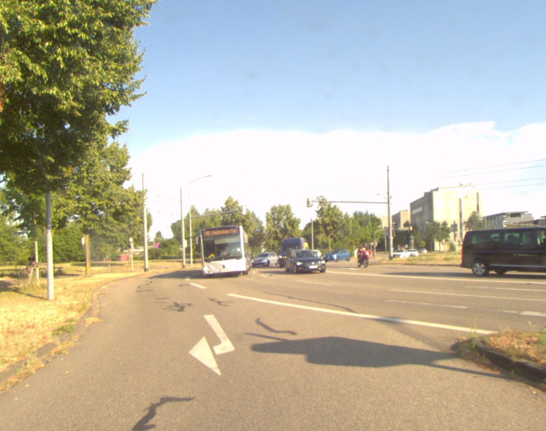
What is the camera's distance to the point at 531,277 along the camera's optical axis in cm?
1547

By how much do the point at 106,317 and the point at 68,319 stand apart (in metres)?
1.01

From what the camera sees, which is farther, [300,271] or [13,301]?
[300,271]

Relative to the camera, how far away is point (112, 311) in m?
11.5

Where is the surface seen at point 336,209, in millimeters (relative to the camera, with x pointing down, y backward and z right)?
(-790, -69256, 10794)

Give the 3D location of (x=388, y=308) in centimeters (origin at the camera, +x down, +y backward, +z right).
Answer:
(233, -984, 284)

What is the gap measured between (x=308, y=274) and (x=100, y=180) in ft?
45.5

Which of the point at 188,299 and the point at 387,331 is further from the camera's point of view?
the point at 188,299

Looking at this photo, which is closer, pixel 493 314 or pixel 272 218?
pixel 493 314

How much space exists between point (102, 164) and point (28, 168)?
15.4m

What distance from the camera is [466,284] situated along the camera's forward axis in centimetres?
1413

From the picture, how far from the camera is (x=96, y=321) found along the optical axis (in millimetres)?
9968

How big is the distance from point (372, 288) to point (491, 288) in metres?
3.70

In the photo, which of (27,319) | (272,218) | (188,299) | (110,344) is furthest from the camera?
(272,218)

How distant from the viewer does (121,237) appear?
48.6m

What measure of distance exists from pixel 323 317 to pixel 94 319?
19.7 feet

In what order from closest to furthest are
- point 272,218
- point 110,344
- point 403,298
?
1. point 110,344
2. point 403,298
3. point 272,218

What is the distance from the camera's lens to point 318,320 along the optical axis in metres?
8.61

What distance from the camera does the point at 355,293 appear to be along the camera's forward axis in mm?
12953

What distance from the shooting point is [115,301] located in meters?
14.0

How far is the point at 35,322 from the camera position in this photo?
938 centimetres

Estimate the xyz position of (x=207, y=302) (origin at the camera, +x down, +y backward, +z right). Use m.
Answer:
(2.83, -12.65, -2.16)

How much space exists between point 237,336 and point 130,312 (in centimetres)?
501
